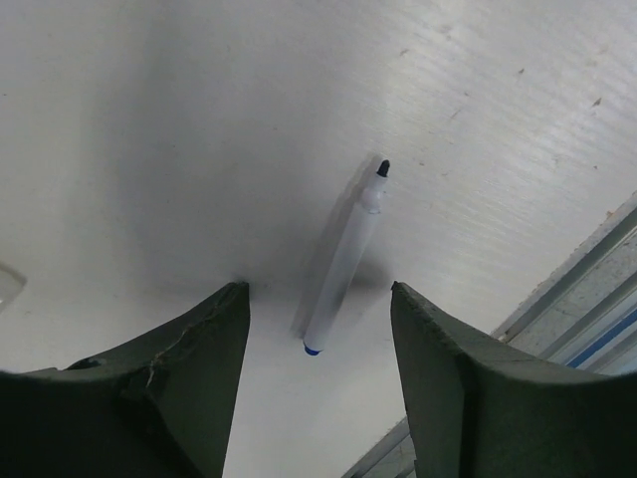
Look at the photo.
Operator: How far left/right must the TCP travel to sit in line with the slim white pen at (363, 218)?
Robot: Maybe 0.6 inches right.
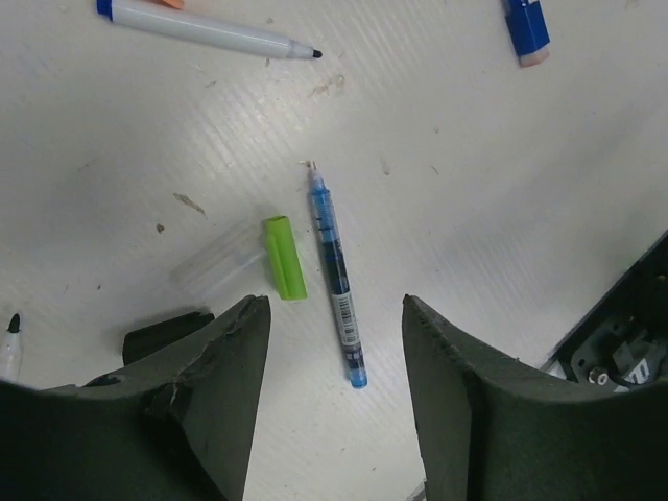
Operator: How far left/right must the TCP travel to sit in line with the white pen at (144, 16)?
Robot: Maybe 2.8 inches left.
